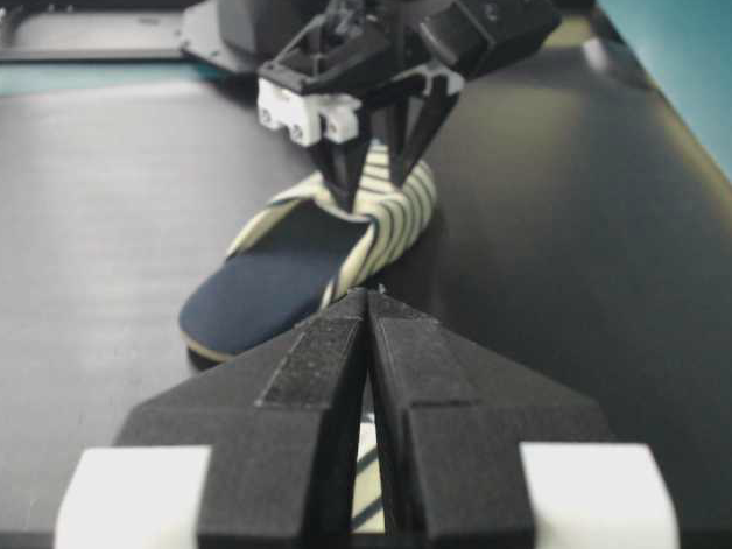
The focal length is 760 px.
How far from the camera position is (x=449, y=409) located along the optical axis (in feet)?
0.313

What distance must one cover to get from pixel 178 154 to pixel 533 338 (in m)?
0.355

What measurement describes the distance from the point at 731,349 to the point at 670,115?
12.52 inches

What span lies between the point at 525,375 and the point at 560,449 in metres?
0.025

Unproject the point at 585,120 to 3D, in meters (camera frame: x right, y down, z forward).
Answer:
(0.210, -0.147, 0.727)

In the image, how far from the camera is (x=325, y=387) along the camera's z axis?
0.105 meters

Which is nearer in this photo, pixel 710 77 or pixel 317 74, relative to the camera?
pixel 317 74

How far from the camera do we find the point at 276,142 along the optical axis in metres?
0.687

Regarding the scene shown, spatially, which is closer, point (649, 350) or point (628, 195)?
point (649, 350)

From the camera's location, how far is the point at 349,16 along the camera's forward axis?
40.7 cm

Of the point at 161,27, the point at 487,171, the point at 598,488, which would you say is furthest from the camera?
the point at 161,27

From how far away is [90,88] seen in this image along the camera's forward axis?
0.762 m

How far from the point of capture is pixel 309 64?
0.411 metres

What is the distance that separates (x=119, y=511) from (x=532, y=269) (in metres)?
0.501

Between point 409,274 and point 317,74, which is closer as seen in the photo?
point 317,74

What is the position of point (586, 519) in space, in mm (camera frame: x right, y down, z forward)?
(23, 25, 78)

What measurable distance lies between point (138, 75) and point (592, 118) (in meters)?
0.459

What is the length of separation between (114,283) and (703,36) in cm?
60.3

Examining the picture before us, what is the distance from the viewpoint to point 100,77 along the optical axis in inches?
30.62

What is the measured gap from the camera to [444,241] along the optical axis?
58.0 centimetres

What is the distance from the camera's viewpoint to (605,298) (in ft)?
1.752

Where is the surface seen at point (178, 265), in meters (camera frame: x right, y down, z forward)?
(-0.137, -0.007, 0.553)

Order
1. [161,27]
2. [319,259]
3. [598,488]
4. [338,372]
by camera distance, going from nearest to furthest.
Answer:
[598,488]
[338,372]
[319,259]
[161,27]
